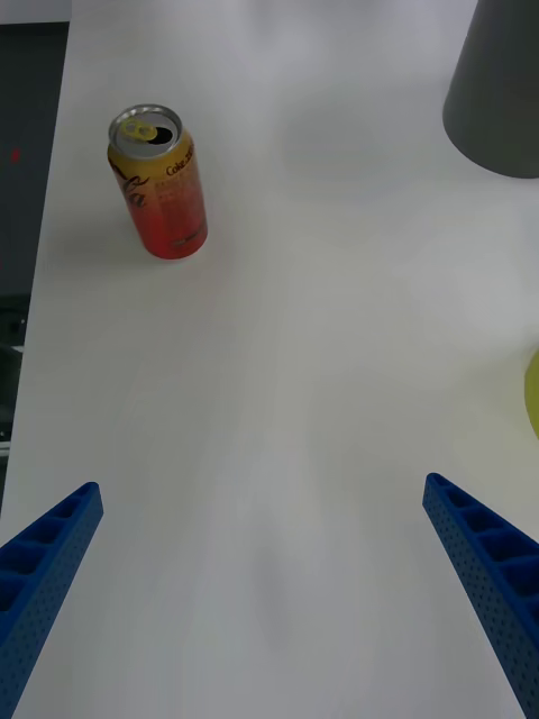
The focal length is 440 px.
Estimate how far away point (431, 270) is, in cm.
42.8
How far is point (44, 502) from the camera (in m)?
0.335
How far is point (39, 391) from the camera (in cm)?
36.9
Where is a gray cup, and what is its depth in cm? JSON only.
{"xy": [499, 91], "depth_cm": 40.8}
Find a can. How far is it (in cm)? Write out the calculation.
Position in the image: (161, 185)
Endpoints: (132, 107), (192, 254)
Apparent size = sqrt((192 - 132)^2 + (254 - 107)^2) = 159 px
Actual size: about 13.0 cm
Distance from the camera = focal length * actual size / apparent size = 440 * 13.0 / 159 = 36.0 cm
